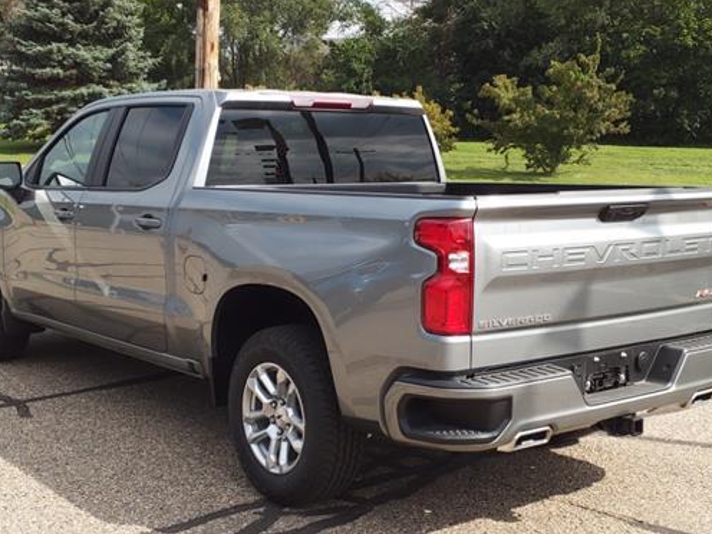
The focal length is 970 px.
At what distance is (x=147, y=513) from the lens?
4241 millimetres

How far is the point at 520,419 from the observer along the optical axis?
12.0ft

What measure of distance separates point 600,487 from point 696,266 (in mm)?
1138

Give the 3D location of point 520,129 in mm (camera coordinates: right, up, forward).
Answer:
(4574, 3815, 26981)

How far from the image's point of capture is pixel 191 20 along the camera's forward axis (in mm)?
60492

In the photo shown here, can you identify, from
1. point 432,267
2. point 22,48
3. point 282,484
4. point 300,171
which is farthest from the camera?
point 22,48

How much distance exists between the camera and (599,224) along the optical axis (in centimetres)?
395

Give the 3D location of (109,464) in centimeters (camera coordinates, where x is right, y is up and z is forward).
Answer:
(-123, -99, 487)

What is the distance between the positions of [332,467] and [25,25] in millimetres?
31903

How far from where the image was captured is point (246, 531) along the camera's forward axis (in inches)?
160

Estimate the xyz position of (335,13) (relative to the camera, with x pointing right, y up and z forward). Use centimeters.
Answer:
(-142, 1727, 6597)

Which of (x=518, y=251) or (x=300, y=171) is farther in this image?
(x=300, y=171)

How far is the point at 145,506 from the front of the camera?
4323 mm

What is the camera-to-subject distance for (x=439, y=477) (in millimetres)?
4706

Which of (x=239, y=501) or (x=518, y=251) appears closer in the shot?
(x=518, y=251)

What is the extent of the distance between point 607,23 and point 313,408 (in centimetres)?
5138

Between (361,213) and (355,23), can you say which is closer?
(361,213)

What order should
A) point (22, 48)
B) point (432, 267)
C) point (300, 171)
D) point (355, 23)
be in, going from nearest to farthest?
point (432, 267), point (300, 171), point (22, 48), point (355, 23)

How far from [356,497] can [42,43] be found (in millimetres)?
31509

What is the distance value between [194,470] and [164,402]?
128 cm

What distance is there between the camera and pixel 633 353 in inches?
163

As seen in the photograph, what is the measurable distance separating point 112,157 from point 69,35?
2917 cm

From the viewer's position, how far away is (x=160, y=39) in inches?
2431
